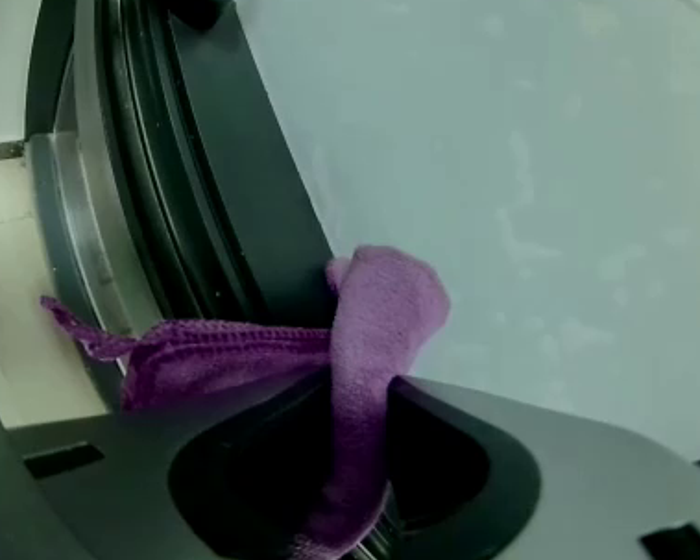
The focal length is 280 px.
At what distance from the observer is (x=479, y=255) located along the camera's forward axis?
0.337ft

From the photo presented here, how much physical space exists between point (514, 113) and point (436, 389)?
102 mm

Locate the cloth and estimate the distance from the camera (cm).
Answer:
[381,304], 10.6 cm

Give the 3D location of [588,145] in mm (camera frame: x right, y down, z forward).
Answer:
(82, -44, 69)

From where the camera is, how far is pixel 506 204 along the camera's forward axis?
9.1cm

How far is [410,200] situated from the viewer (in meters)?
0.109

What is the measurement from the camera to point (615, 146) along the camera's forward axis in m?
0.064

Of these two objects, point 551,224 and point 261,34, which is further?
point 261,34

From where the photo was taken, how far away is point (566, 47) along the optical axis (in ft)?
0.193

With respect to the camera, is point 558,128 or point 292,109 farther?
point 292,109

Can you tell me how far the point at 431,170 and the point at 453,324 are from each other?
0.067 metres

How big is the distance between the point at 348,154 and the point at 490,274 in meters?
0.080

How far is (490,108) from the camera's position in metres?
0.081

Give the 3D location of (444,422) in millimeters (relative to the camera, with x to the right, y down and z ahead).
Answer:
(26, 41, 74)

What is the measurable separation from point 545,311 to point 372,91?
0.116 m

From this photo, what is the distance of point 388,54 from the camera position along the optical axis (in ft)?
0.297

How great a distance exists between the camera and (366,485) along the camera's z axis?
10.5cm

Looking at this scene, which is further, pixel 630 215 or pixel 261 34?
pixel 261 34
